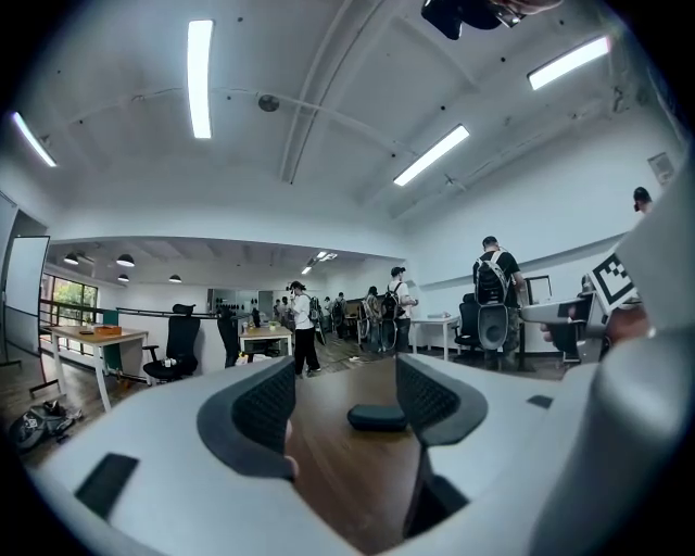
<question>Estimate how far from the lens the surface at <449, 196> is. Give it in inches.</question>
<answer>roughly 113 inches</answer>
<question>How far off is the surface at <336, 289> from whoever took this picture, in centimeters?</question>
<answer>roughly 594 centimeters</answer>
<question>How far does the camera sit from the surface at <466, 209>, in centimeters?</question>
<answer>roughly 259 centimeters</answer>
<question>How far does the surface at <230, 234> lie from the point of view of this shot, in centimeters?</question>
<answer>roughly 216 centimeters</answer>
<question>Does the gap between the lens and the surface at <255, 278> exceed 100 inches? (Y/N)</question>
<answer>Y</answer>
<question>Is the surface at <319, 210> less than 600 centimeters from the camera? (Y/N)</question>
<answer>Y</answer>
